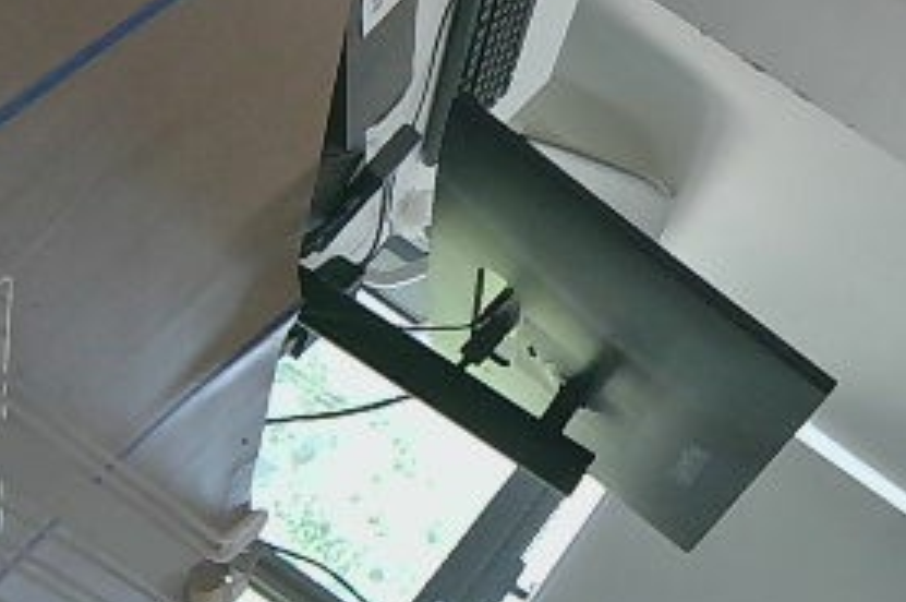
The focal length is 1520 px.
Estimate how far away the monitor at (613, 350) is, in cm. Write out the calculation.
True span ≈ 30.8 cm
Endpoints: (436, 212), (761, 466)
Apparent span = sqrt((761 - 436)^2 + (466 - 212)^2) = 412 px
Depth = focal length * true span / apparent span = 1520 * 30.8 / 412 = 113.6 cm
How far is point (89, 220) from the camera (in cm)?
71.7
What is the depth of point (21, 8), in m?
0.56
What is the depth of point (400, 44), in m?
1.07
